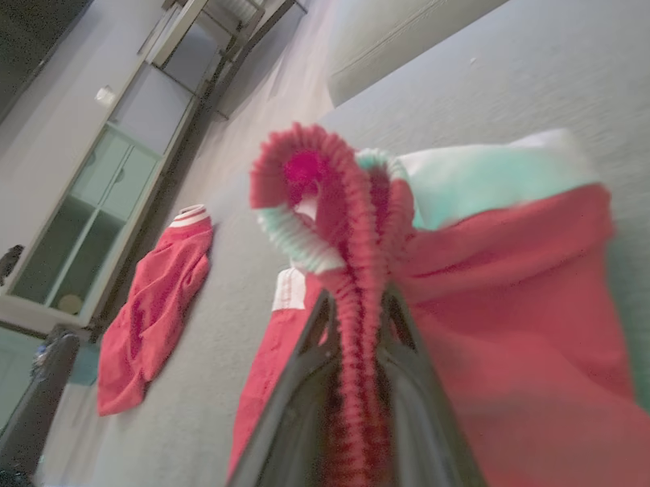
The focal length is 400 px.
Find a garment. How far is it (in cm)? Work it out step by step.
Pixel: (141, 337)
Endpoints: (104, 415), (203, 206)
Span in the image = sqrt((203 - 104)**2 + (415 - 206)**2) = 231 px
Real span ~ 26.3 cm
Distance = focal length * real span / span in the image = 400 * 26.3 / 231 = 45.5 cm
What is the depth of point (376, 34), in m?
0.510
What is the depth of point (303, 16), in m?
2.109
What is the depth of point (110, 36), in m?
2.456
